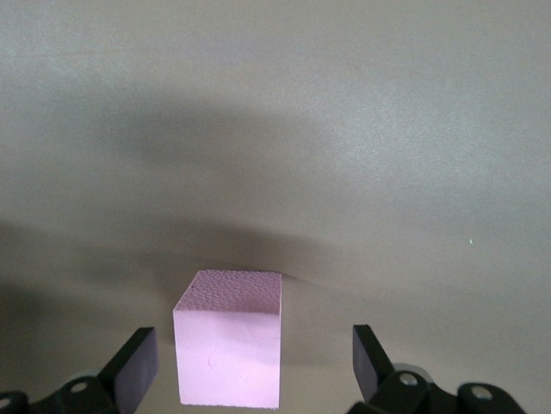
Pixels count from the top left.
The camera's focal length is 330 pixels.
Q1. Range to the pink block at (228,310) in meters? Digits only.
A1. 0.185

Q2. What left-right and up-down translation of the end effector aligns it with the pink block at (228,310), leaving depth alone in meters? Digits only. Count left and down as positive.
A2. 0.016, 0.000

